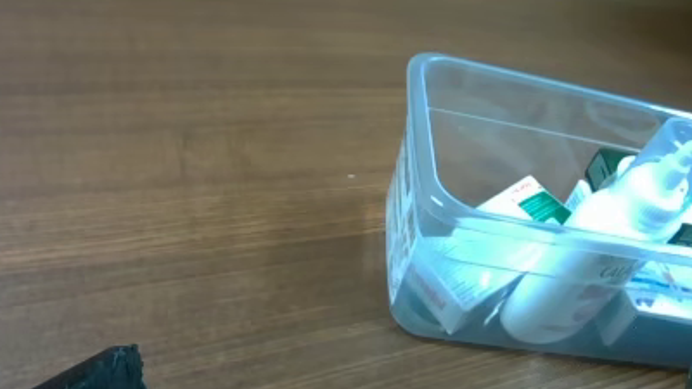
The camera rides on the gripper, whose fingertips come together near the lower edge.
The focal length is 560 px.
The bottle @ (625, 211) lies to the gripper's right.
Seen from the wrist camera, the container @ (435, 192) is offset from the fingertips by 0.7 centimeters to the right.
The container @ (435, 192) sits 23.3 centimeters from the camera.
